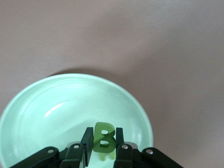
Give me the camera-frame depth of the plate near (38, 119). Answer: Roughly 19.9 cm.
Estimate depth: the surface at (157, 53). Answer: Roughly 19.5 cm.
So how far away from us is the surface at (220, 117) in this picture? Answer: Roughly 22.2 cm.
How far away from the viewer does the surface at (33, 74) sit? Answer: Roughly 19.0 cm.
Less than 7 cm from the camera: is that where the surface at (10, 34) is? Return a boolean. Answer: False
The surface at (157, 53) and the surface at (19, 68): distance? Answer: Roughly 18.5 cm.
